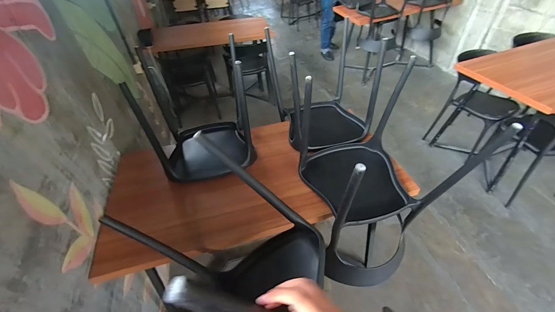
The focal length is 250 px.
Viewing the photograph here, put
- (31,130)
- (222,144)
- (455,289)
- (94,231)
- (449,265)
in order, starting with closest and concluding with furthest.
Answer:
(31,130) → (94,231) → (222,144) → (455,289) → (449,265)

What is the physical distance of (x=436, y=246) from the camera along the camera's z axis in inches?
65.04

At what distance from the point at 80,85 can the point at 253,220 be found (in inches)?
35.54

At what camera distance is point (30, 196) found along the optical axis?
672 millimetres

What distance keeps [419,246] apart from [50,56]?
2.125m

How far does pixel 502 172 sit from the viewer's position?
5.899ft

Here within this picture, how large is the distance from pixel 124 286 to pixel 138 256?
11.7 cm

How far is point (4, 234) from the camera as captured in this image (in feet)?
1.872

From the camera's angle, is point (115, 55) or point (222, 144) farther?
point (115, 55)

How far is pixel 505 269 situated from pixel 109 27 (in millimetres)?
2915

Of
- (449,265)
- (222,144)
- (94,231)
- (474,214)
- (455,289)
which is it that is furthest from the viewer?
(474,214)

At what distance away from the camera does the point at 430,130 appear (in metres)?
2.314

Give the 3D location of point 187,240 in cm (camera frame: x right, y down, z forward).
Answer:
(-30.6, 28.5, 85.9)

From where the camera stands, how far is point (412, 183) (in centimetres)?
101.2

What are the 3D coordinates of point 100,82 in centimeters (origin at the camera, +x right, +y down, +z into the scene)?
(-89.2, -36.8, 127.8)

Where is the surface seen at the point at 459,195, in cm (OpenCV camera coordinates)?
(134.2, 28.9, 187.6)

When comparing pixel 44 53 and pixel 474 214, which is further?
pixel 474 214

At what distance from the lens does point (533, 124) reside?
59.78 inches

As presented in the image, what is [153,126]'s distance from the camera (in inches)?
88.99

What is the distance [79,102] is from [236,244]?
867mm

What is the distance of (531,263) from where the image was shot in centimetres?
152.1

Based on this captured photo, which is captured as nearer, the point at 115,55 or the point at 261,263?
the point at 261,263

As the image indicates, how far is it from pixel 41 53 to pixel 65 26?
0.288 meters
